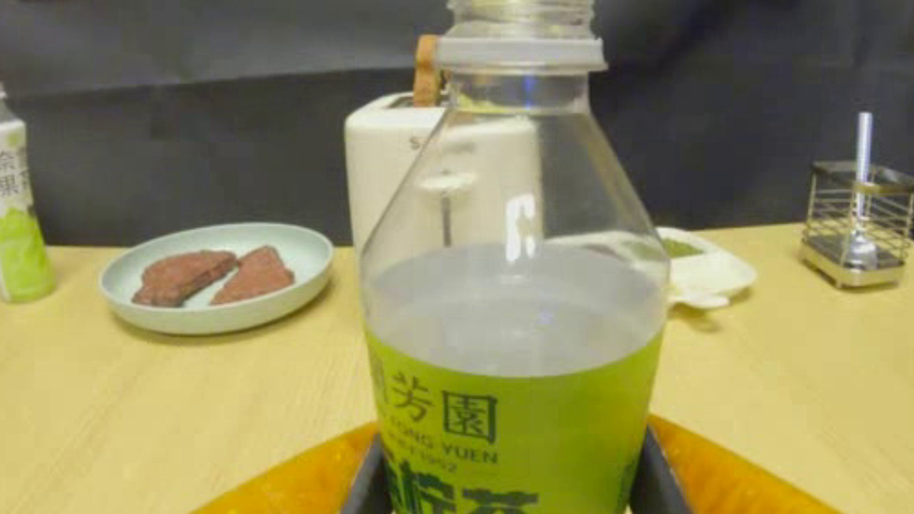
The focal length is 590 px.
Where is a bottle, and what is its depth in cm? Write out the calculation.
Location: (512, 252)
Edge pixels: (365, 315), (663, 315)
Span in pixels = 663 - 365 = 298 px
Physical span ≈ 5.3 cm
Depth = focal length * physical span / span in pixels = 590 * 5.3 / 298 = 10.5 cm
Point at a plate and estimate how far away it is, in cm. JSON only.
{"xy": [197, 319], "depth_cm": 33.8}
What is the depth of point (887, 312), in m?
0.367
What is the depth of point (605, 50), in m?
0.654
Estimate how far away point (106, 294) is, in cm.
34.9
